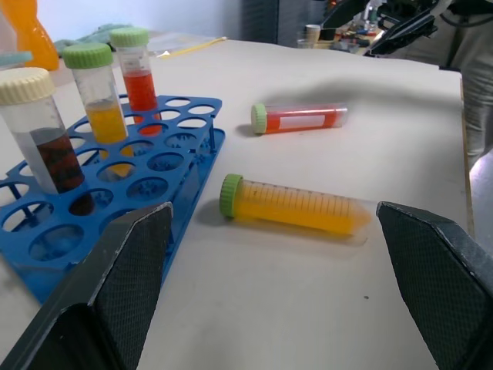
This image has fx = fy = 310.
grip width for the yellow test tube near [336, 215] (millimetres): 26
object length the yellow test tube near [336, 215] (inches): 4.4
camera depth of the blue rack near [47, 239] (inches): 7.4
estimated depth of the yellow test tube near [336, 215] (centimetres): 21.4
